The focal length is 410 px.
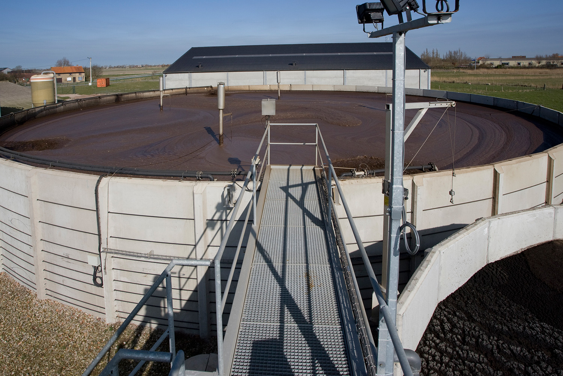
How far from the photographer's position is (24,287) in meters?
12.1

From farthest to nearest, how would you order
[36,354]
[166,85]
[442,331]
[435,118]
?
1. [166,85]
2. [435,118]
3. [36,354]
4. [442,331]

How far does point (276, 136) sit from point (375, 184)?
6.69 meters

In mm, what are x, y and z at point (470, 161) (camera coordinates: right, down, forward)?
(5692, -799, 12406)

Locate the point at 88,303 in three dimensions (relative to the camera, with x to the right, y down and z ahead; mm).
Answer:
(-4986, 2984, 10594)

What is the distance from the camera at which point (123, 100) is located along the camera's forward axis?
81.6 feet

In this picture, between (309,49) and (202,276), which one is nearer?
(202,276)

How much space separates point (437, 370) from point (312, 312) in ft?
9.47

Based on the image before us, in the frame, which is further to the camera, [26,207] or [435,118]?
[435,118]

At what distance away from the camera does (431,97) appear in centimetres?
2597

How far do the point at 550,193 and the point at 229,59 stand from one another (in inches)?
1086

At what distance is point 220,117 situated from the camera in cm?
1313

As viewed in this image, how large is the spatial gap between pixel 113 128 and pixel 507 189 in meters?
14.3

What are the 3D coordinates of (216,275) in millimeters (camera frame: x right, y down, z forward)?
(-517, 689, 3248)

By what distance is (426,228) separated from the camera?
9.93 metres

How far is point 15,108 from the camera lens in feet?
92.9

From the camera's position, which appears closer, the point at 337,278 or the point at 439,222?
the point at 337,278

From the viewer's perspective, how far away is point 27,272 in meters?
11.8

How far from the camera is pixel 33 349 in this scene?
9.36m

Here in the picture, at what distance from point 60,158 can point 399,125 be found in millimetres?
11571

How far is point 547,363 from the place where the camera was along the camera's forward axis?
19.8ft

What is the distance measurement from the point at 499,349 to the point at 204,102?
19800 mm

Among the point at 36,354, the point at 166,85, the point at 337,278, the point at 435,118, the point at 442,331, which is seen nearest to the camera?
the point at 337,278
